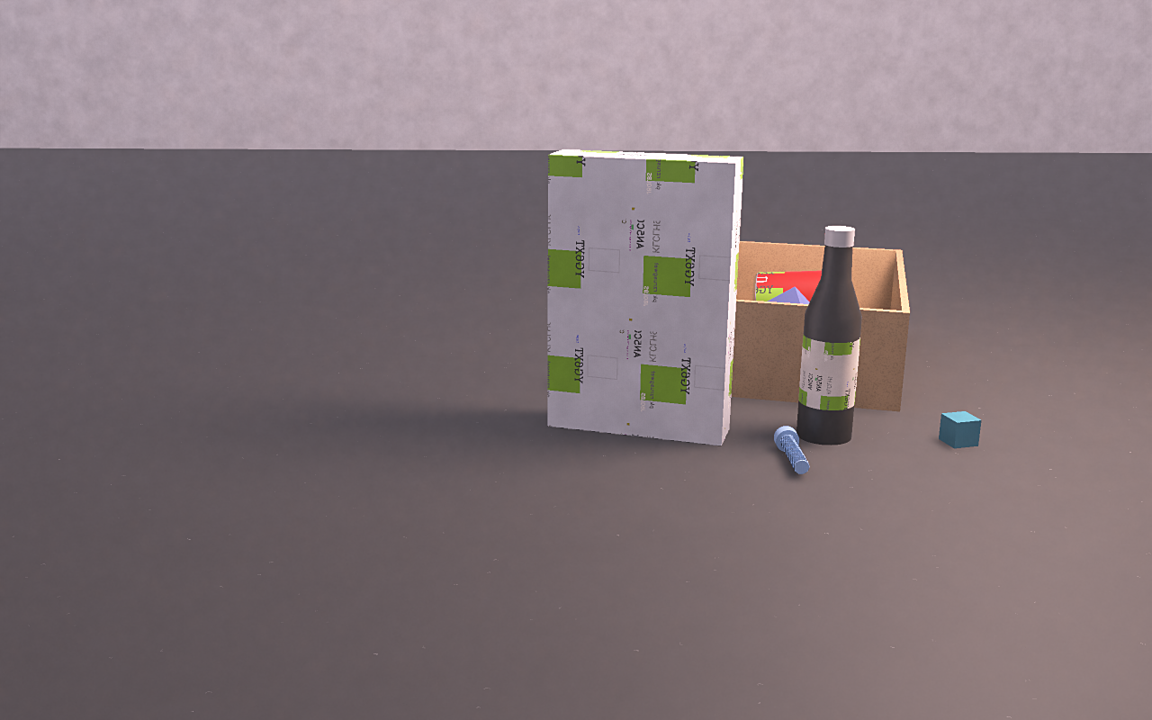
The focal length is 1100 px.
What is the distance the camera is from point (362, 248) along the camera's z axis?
86.36 inches

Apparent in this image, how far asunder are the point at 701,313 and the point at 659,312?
0.045 metres

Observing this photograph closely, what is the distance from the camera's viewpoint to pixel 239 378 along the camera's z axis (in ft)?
4.584

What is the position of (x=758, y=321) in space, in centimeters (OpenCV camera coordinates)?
(21.6, -4.5, 131.0)

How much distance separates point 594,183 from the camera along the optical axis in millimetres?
1146

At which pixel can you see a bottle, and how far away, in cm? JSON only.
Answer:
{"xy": [831, 347], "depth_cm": 116.1}

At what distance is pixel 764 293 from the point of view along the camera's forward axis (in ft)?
5.073

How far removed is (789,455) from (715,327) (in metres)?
0.153

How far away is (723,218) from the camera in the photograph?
1.117 metres

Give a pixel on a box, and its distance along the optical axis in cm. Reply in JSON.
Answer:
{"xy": [643, 292], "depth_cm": 116.4}

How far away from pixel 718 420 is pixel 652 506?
0.582 ft

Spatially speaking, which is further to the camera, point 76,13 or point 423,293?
point 76,13

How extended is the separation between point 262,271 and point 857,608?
1421 mm

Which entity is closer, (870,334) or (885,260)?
(870,334)

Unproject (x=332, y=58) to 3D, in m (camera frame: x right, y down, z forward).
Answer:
(-0.833, -1.030, 3.774)

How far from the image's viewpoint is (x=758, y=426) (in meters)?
1.248

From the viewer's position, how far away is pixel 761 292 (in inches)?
60.94

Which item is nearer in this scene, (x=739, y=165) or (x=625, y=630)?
(x=625, y=630)

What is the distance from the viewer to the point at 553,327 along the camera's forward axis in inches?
47.43
